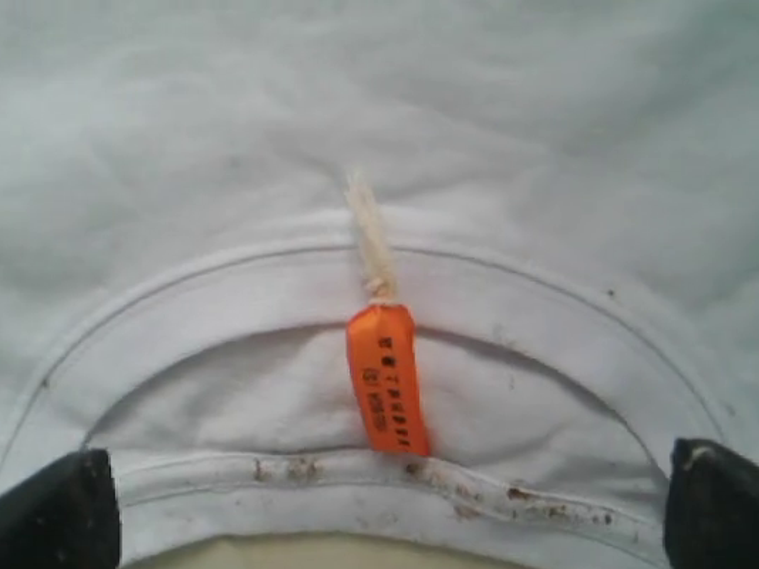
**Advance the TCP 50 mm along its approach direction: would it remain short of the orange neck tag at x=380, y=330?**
Nope.

